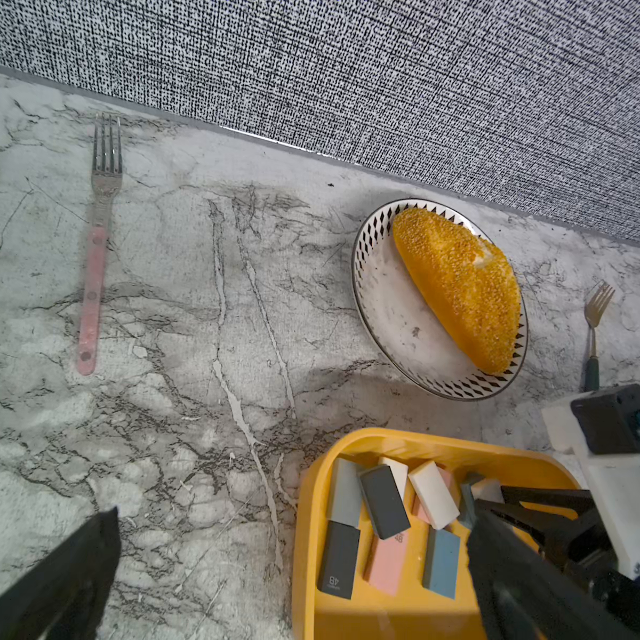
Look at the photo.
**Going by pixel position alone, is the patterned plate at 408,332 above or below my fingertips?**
above

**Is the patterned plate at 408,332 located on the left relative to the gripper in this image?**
nope

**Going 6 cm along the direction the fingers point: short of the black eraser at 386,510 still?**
yep

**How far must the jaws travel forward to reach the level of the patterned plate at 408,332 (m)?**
0.251 m

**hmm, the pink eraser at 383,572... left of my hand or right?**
right

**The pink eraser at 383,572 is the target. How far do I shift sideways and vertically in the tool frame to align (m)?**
right: 0.073 m, down: 0.188 m

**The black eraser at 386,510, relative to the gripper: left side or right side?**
right

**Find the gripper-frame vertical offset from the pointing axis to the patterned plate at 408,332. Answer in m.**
down: 0.077 m

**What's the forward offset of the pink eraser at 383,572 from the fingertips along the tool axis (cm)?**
10.0 cm

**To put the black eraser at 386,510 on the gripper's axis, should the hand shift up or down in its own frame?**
down

